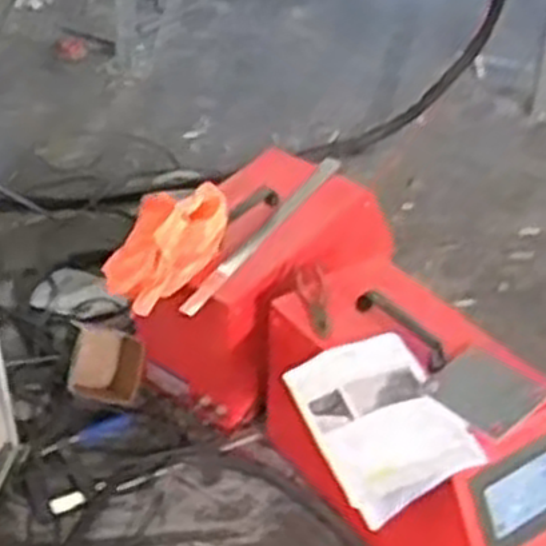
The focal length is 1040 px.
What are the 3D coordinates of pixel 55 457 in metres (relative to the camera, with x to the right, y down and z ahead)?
(-0.403, 0.341, 1.899)

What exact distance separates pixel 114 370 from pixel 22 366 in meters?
0.190

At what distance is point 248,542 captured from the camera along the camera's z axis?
1777mm

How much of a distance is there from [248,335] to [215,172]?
948 millimetres

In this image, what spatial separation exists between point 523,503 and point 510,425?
116 millimetres

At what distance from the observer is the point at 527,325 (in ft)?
7.401

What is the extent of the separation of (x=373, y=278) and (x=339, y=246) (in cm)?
10.5

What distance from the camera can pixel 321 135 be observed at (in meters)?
2.818

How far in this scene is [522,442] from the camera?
1.603 m

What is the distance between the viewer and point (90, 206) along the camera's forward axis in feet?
8.012

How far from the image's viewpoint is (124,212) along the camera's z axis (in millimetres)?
2476

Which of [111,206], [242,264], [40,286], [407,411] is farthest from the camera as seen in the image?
[111,206]

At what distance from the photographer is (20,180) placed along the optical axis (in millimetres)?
2519

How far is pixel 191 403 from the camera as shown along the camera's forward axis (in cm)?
203.4

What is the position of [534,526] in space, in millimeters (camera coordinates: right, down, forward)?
(388, 380, 1615)

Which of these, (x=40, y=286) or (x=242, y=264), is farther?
(x=40, y=286)

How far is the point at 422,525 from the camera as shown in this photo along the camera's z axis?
166.4 centimetres

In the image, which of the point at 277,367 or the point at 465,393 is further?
the point at 277,367

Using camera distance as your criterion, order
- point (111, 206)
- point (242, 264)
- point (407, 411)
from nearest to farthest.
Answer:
point (407, 411) → point (242, 264) → point (111, 206)

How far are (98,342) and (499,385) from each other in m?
0.802

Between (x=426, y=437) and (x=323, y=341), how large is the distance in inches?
10.14

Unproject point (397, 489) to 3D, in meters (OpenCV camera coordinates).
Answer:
(0.174, 0.308, 1.514)
